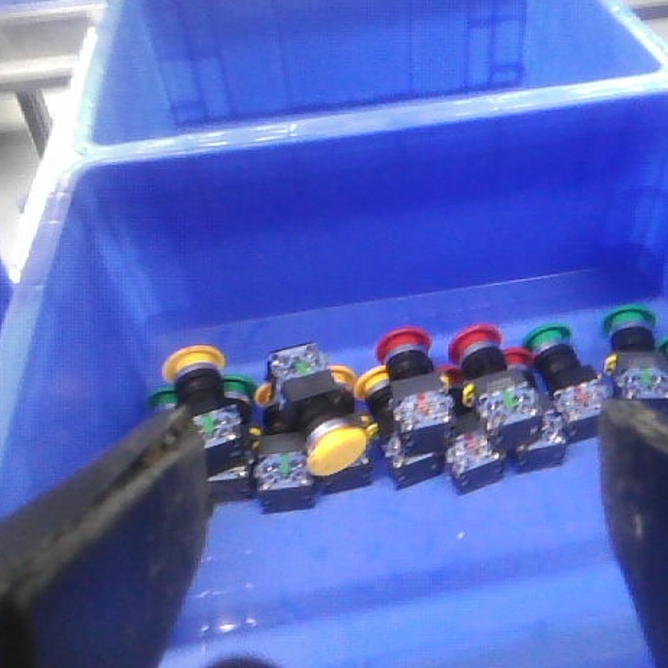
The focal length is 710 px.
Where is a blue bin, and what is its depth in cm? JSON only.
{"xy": [200, 54], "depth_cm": 73.2}
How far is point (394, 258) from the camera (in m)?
0.535
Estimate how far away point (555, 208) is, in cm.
53.1
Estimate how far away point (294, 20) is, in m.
0.725
